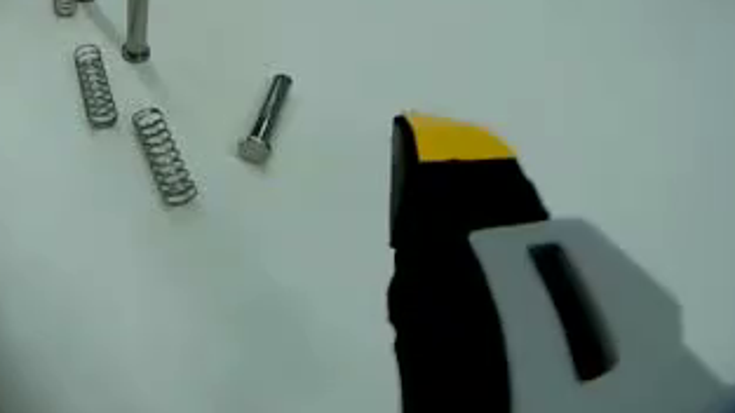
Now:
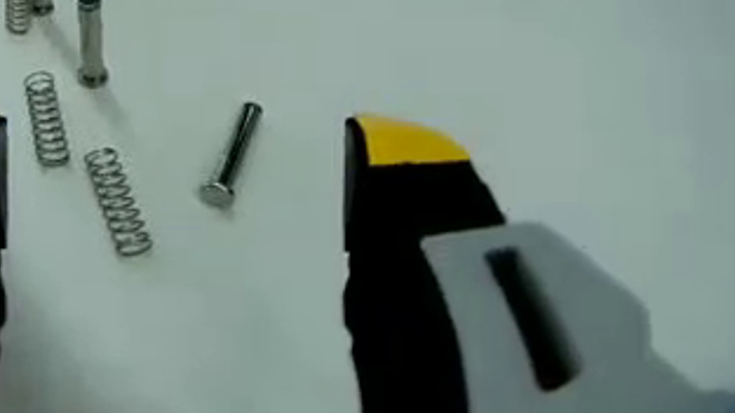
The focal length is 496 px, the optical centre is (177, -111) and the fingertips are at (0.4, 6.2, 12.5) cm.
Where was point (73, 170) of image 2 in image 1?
[121, 130]
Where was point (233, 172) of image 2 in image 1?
[267, 133]
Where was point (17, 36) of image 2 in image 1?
[63, 18]
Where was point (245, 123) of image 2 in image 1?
[276, 91]
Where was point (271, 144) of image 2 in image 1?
[300, 112]
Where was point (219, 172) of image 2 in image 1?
[254, 132]
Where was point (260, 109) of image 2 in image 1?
[290, 80]
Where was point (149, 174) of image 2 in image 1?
[188, 135]
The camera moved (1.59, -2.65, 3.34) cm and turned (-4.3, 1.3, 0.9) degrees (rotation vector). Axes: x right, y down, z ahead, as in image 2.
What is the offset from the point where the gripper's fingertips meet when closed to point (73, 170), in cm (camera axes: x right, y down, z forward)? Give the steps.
Match in image 1: (121, 130)
Lens distortion: too large to triangulate
Depth ≈ 20.1 cm
Right of the camera ≈ -4.8 cm
Down from the camera ≈ 13.1 cm
From the fingertips = (right, down, depth) - fingertips = (-4.8, 13.1, 20.1) - (0.4, 6.2, 12.5) = (-5.2, 6.9, 7.6) cm
Between the fingers? no
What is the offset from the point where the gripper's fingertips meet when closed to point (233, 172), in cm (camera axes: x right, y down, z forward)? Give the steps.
Match in image 1: (267, 133)
Lens distortion: too large to triangulate
Depth ≈ 19.8 cm
Right of the camera ≈ 2.5 cm
Down from the camera ≈ 12.9 cm
From the fingertips = (right, down, depth) - fingertips = (2.5, 12.9, 19.8) - (0.4, 6.2, 12.5) = (2.1, 6.7, 7.3) cm
Between the fingers? no
